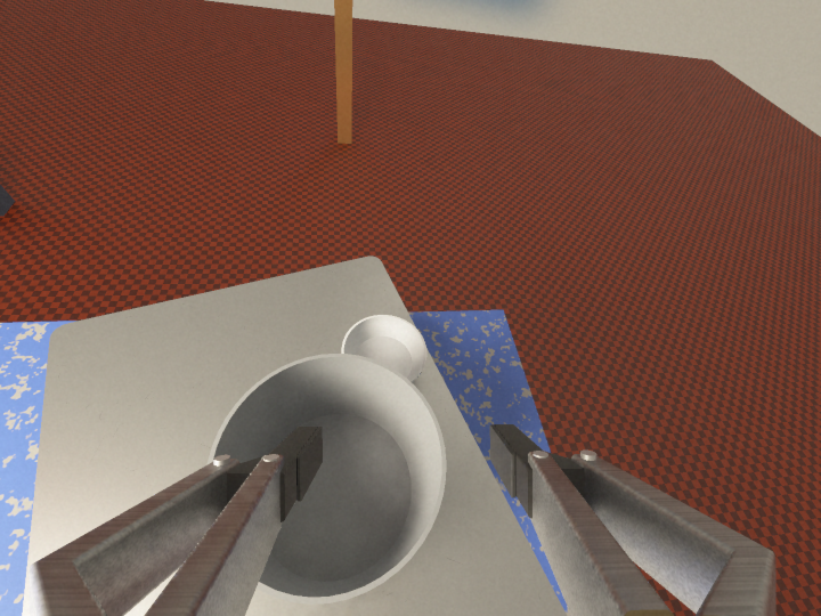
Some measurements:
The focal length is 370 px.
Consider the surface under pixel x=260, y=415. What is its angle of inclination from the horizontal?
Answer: 87°
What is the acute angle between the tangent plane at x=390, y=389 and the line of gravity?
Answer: 3°
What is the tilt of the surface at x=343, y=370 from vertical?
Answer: 3°
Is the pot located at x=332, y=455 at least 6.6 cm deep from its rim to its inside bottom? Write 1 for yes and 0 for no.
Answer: 1
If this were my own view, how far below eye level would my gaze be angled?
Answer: 53°
